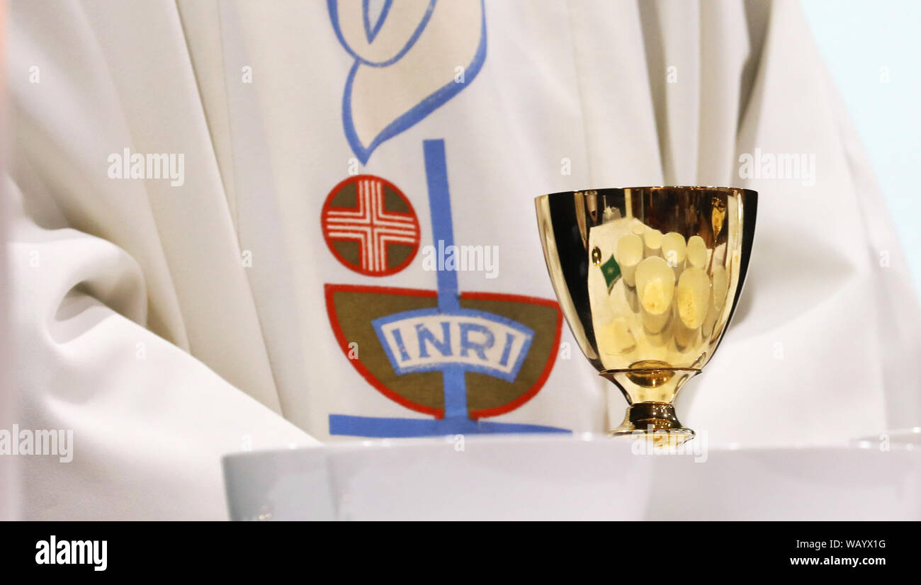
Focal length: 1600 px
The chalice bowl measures ninety-five millimetres across.
